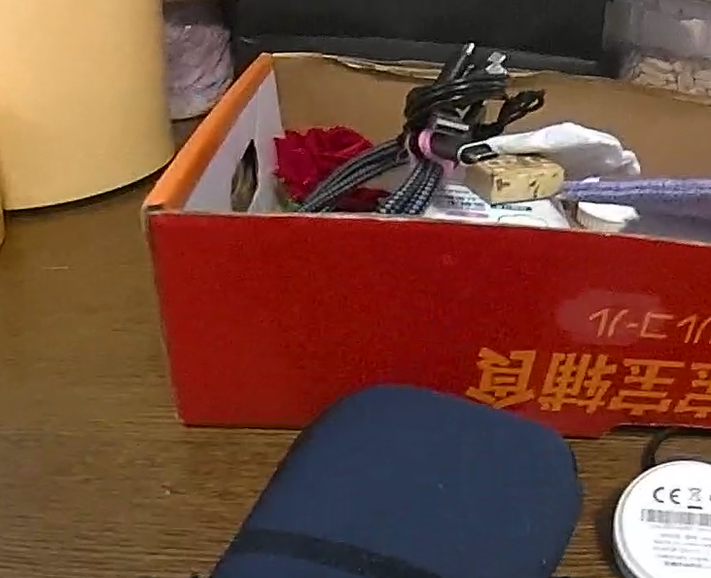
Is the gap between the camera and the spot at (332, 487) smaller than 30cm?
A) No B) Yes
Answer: B) Yes
